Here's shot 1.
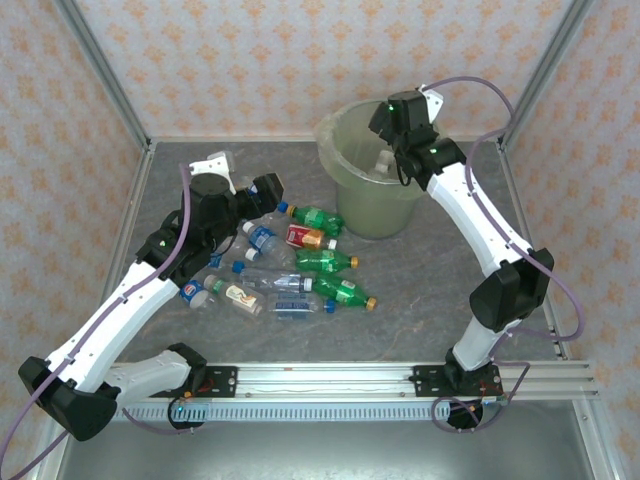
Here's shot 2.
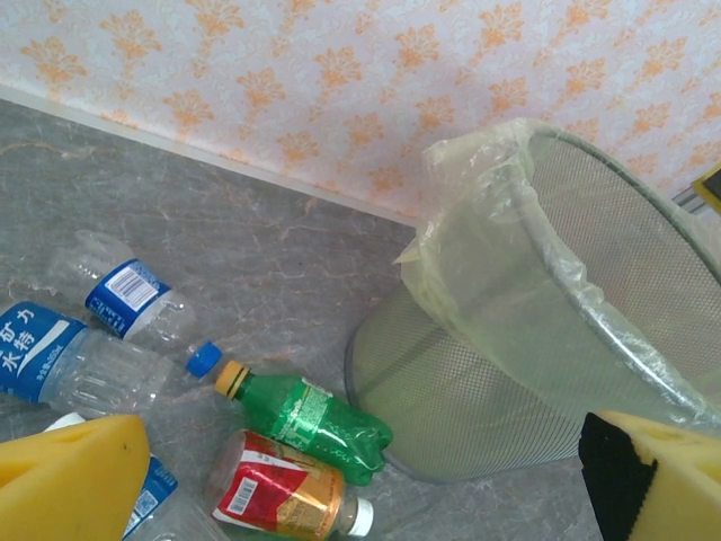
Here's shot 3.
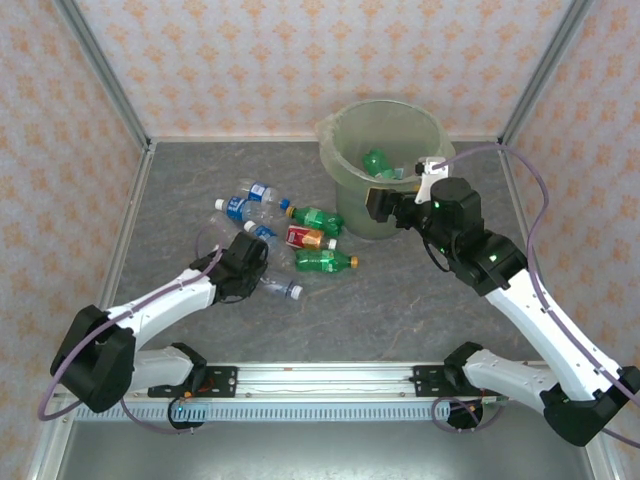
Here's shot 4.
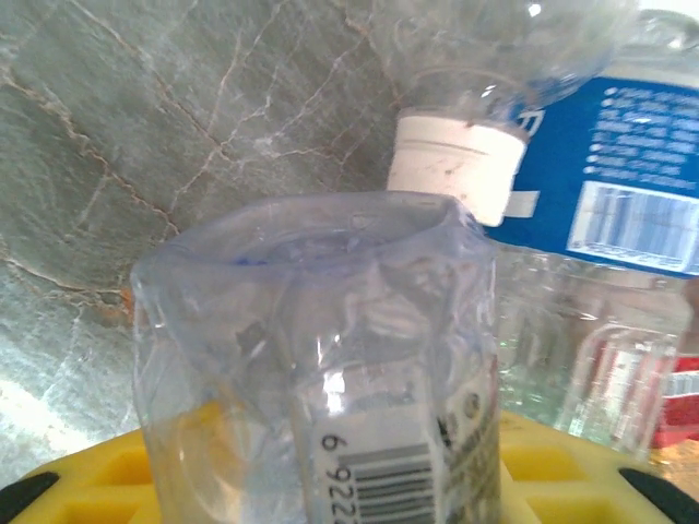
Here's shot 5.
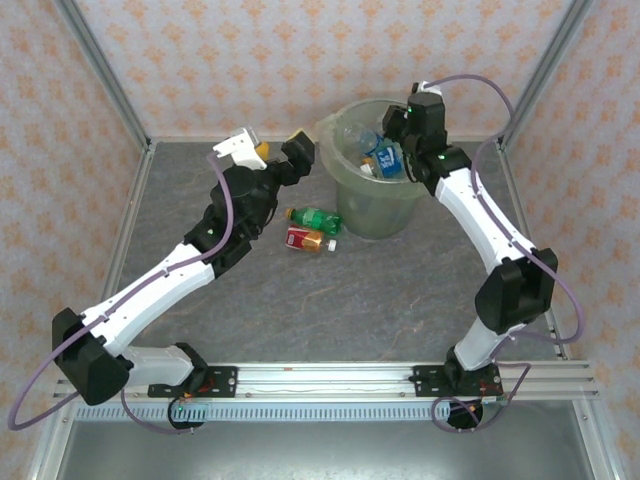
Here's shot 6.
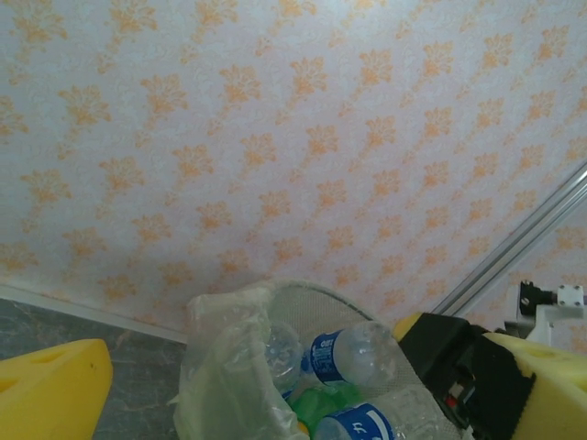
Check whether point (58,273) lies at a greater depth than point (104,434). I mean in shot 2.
yes

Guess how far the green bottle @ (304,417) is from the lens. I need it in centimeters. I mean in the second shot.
about 36.8 cm

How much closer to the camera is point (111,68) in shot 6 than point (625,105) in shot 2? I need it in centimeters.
17.9 cm

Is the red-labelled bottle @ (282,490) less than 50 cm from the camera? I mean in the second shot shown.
yes

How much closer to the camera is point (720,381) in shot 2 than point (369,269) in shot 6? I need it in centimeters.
36.0 cm

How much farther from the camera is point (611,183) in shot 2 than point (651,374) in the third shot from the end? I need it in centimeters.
30.9 cm

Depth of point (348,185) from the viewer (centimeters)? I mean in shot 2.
about 66.2 cm

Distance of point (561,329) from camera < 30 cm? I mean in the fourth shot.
yes

